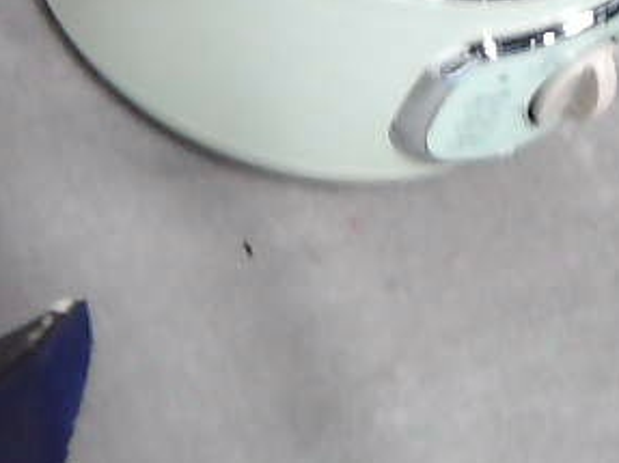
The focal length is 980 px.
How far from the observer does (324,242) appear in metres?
0.39

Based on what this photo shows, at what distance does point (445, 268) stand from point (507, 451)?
73mm

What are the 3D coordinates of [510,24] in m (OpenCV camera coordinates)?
(0.061, -0.063, 0.290)

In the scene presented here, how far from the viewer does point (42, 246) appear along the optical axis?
0.37m

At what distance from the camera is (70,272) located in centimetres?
36.4

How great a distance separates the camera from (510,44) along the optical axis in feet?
0.97

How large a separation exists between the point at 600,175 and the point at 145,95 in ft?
0.66

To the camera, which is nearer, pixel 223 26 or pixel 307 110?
pixel 223 26

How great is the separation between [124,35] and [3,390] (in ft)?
0.78

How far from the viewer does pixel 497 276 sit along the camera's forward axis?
39.4 centimetres

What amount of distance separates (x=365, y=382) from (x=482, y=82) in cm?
12.3

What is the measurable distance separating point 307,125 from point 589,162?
15.7 cm

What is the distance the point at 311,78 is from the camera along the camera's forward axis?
309 millimetres

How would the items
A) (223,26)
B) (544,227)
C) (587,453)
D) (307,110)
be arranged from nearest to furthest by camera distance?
(223,26)
(307,110)
(587,453)
(544,227)

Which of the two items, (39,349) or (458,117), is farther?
(458,117)

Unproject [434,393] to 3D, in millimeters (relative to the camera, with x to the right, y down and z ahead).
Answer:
(47, 60, 370)

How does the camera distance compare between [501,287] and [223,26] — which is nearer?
[223,26]

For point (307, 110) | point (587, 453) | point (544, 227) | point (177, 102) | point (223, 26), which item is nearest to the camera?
point (223, 26)

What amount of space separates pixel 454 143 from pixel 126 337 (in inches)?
5.23

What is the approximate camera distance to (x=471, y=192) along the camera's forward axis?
0.41 m

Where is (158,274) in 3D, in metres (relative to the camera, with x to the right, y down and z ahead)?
(-0.054, 0.015, 0.369)

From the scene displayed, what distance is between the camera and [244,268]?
0.38 meters

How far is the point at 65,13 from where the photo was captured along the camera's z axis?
14.18 inches
